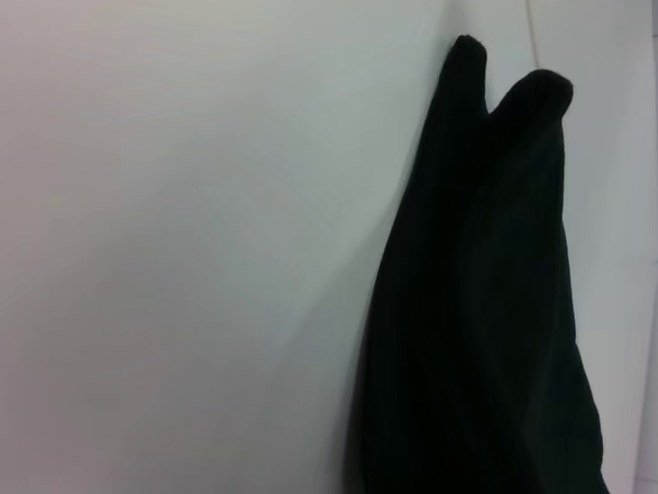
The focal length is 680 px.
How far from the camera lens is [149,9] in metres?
0.113

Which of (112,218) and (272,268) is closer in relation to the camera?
(112,218)

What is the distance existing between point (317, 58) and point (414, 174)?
0.212 ft

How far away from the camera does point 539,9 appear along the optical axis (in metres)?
0.352

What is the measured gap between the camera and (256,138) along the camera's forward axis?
14.0 centimetres

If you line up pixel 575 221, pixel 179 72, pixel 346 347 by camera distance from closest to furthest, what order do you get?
1. pixel 179 72
2. pixel 346 347
3. pixel 575 221

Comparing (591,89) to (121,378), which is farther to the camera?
(591,89)

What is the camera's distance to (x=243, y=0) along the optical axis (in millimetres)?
135

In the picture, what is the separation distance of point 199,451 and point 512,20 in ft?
0.837

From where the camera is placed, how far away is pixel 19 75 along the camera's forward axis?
9.3 cm

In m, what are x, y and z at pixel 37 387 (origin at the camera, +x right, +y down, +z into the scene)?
(-0.041, 0.020, 0.096)

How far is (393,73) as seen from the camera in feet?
0.650

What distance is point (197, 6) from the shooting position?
123 mm

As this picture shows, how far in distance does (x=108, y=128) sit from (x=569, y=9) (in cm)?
38.5

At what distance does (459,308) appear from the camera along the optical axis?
7.87 inches

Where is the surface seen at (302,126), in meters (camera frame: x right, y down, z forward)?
(-0.006, -0.028, 0.155)

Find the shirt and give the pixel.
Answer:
(483,309)

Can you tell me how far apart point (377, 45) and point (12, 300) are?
127 millimetres
